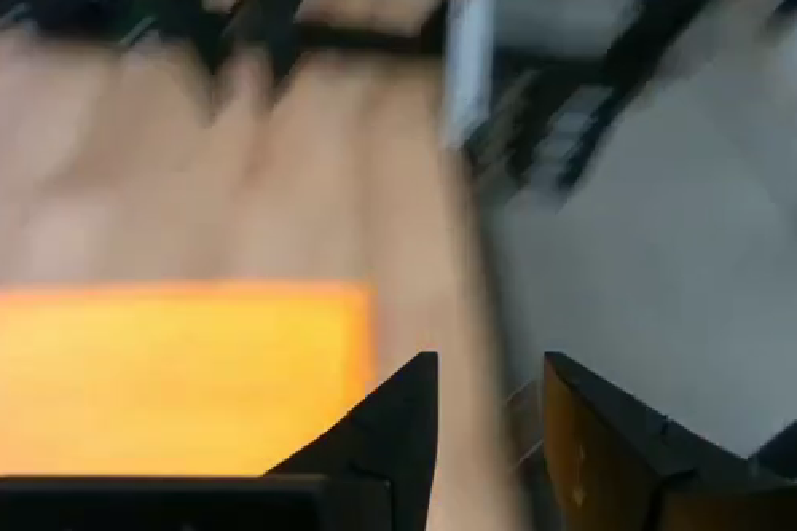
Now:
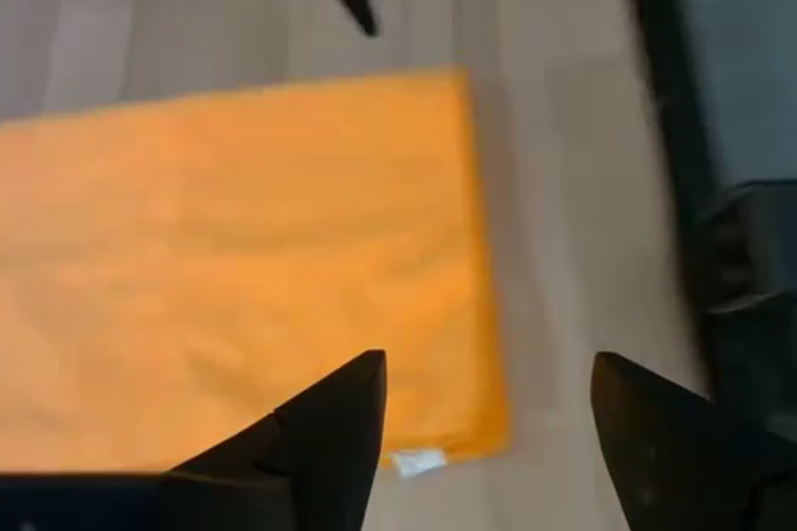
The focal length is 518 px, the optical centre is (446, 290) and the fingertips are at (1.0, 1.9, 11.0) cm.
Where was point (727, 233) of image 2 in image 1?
[517, 409]
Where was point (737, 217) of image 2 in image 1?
[526, 400]
